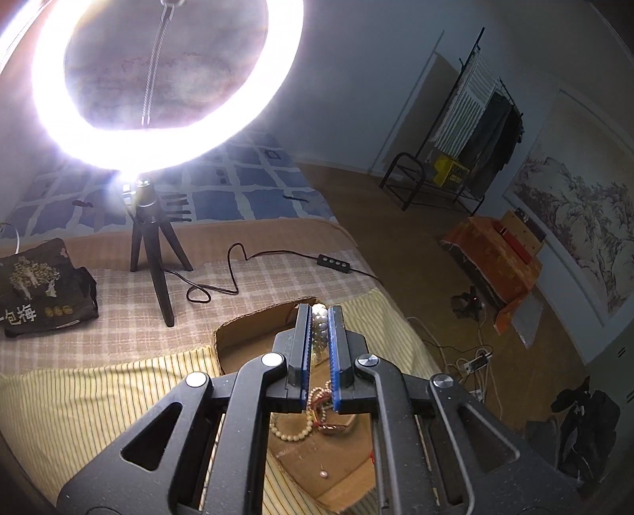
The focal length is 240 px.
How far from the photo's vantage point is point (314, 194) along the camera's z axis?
2.490 ft

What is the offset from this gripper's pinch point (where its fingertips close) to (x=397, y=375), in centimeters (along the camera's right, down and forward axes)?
(2.7, 0.7, -6.0)

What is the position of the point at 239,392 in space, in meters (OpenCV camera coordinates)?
(-0.023, 0.042, 0.062)

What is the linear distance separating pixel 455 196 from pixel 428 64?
1730 millimetres

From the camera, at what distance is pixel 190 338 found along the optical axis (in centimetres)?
29.3

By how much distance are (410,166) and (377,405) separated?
7.379ft

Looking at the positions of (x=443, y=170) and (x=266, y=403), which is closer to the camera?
(x=266, y=403)

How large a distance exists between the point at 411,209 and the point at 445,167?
20.32 inches

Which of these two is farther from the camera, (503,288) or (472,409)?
(503,288)

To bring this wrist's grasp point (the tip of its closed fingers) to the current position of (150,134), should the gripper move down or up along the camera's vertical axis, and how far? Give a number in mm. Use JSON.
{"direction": "up", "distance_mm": 144}

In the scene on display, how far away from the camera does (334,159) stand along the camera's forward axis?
186.9 centimetres

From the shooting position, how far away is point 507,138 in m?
1.549

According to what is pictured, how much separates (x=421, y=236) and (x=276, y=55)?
5.282ft

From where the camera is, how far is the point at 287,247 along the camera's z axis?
0.506m

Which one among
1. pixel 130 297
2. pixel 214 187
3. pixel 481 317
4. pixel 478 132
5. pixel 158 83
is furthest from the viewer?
pixel 478 132

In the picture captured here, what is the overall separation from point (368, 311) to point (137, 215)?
0.404 metres

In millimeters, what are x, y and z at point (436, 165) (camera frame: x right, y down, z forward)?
(1041, -748, 1873)

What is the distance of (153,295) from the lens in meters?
0.313

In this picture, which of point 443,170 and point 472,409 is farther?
point 443,170

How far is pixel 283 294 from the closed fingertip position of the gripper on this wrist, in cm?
29.2

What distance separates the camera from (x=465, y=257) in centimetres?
145.3

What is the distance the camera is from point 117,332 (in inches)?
9.58

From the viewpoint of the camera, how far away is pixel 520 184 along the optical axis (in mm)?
2202

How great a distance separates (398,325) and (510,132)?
2.275m

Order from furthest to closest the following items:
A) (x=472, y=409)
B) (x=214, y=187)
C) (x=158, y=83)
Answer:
(x=214, y=187) > (x=158, y=83) > (x=472, y=409)

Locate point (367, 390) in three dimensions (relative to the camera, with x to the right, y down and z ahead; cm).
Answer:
(1.6, 4.6, 7.0)

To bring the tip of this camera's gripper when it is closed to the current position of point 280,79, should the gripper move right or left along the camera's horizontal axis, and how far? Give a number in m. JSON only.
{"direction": "left", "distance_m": 0.035}
